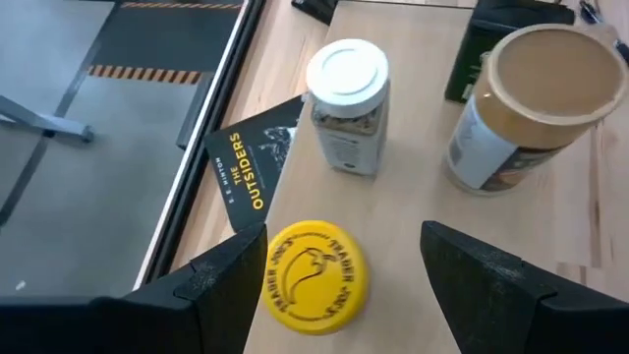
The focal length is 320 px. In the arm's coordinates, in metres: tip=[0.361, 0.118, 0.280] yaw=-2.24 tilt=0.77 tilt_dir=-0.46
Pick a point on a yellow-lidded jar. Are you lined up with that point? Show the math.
Yellow-lidded jar: at (316, 275)
Going straight down, the gripper lands at: (354, 251)
Gap right in the picture ≈ -0.016 m
Gap up in the picture ≈ -0.010 m
Picture right, in the arm's axes = (cos(yaw), sin(yaw)) = (cos(-2.24), sin(-2.24)) = (-0.620, -0.784)
Picture up, in the arm's axes = (-sin(yaw), cos(yaw)) = (0.784, -0.620)
Move = gap right · picture right + gap up · picture up = -0.016 · (-0.620, -0.784) + (-0.010) · (0.784, -0.620) = (0.002, 0.019) m
Target = tip + move = (0.361, 0.118) + (0.002, 0.019) = (0.363, 0.137) m
Length of the move = √(0.002² + 0.019²) = 0.019 m
Lined up (within 0.02 m)? 0.019 < 0.02, so yes
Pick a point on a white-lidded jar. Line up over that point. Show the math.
White-lidded jar: at (348, 103)
Going straight down, the gripper lands at: (354, 251)
Gap right in the picture ≈ 0.000 m
Gap up in the picture ≈ 0.075 m
Picture right, in the arm's axes = (cos(yaw), sin(yaw)) = (cos(-2.24), sin(-2.24)) = (-0.620, -0.784)
Picture up, in the arm's axes = (-sin(yaw), cos(yaw)) = (0.784, -0.620)
Move = gap right · picture right + gap up · picture up = 0.000 · (-0.620, -0.784) + 0.075 · (0.784, -0.620) = (0.059, -0.046) m
Target = tip + move = (0.361, 0.118) + (0.059, -0.046) = (0.420, 0.072) m
Length of the move = √(0.059² + (-0.046)²) = 0.075 m
Lined up to begin with (within 0.02 m)? 0.075 ≥ 0.02, so no
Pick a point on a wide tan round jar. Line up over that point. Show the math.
Wide tan round jar: at (532, 98)
Going straight down, the gripper lands at: (354, 251)
Gap right in the picture ≈ 0.086 m
Gap up in the picture ≈ 0.067 m
Picture right, in the arm's axes = (cos(yaw), sin(yaw)) = (cos(-2.24), sin(-2.24)) = (-0.620, -0.784)
Picture up, in the arm's axes = (-sin(yaw), cos(yaw)) = (0.784, -0.620)
Move = gap right · picture right + gap up · picture up = 0.086 · (-0.620, -0.784) + 0.067 · (0.784, -0.620) = (-0.001, -0.109) m
Target = tip + move = (0.361, 0.118) + (-0.001, -0.109) = (0.360, 0.009) m
Length of the move = √((-0.001)² + (-0.109)²) = 0.109 m
Lined up to begin with (within 0.02 m)? 0.109 ≥ 0.02, so no
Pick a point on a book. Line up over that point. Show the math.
Book: at (257, 168)
Going straight down, the gripper lands at: (354, 251)
Gap right in the picture ≈ -0.141 m
Gap up in the picture ≈ 0.154 m
Picture right, in the arm's axes = (cos(yaw), sin(yaw)) = (cos(-2.24), sin(-2.24)) = (-0.620, -0.784)
Picture up, in the arm's axes = (-sin(yaw), cos(yaw)) = (0.784, -0.620)
Move = gap right · picture right + gap up · picture up = -0.141 · (-0.620, -0.784) + 0.154 · (0.784, -0.620) = (0.208, 0.015) m
Target = tip + move = (0.361, 0.118) + (0.208, 0.015) = (0.569, 0.133) m
Length of the move = √(0.208² + 0.015²) = 0.209 m
Lined up to begin with (within 0.02 m)? 0.209 ≥ 0.02, so no
